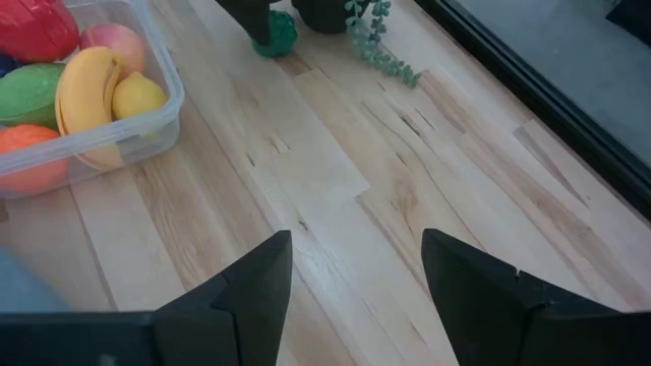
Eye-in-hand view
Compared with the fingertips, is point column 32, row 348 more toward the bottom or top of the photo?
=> Point column 32, row 348 is closer to the bottom edge than the fingertips.
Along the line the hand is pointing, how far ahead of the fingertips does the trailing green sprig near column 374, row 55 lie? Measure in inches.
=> That'd be 11.9 in.
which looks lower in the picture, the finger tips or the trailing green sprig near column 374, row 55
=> In the picture, the finger tips appear lower than the trailing green sprig near column 374, row 55.
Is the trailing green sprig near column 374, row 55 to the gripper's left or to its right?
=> For the trailing green sprig near column 374, row 55, it's right.
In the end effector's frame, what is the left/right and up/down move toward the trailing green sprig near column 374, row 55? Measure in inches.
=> You'd move 1.7 in to the right and 2.5 in up.
